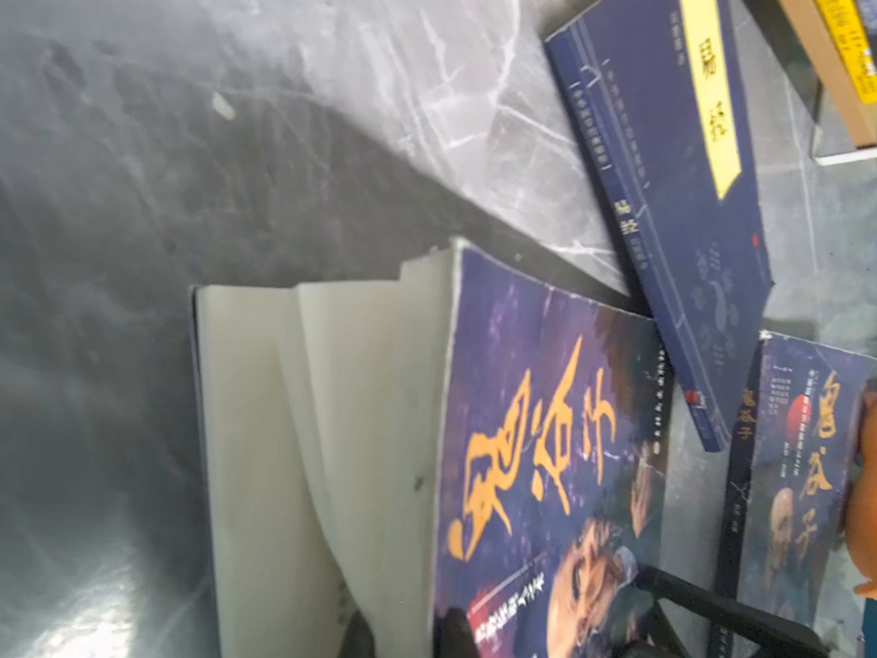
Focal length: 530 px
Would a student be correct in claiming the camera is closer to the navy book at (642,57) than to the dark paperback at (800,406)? yes
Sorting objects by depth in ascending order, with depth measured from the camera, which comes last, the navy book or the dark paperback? the dark paperback
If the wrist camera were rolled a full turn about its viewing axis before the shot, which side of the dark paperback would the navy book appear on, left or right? left
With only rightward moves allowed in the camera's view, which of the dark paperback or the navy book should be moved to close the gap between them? the navy book
